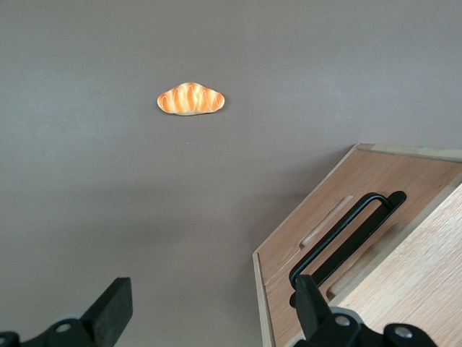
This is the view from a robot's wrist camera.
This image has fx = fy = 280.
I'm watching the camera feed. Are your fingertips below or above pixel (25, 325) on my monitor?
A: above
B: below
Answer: A: above
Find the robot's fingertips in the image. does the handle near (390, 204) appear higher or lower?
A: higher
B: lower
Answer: A: higher
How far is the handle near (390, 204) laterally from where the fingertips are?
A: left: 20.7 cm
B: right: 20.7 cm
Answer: B: right: 20.7 cm
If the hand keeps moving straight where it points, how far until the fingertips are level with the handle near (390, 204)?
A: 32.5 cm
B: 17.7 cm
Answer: B: 17.7 cm
